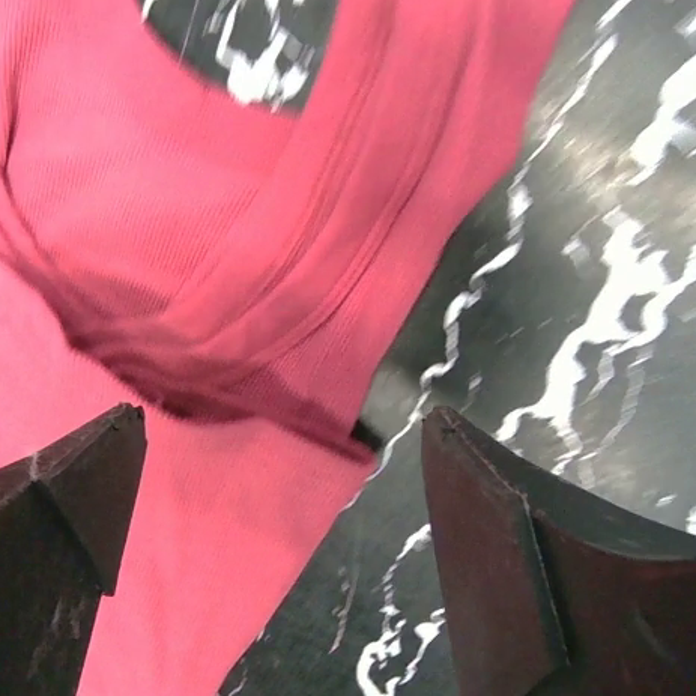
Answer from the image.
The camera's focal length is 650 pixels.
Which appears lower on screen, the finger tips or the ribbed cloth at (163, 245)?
the finger tips
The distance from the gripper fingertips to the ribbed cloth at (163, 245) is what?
3.9 in
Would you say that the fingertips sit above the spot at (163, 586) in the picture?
yes
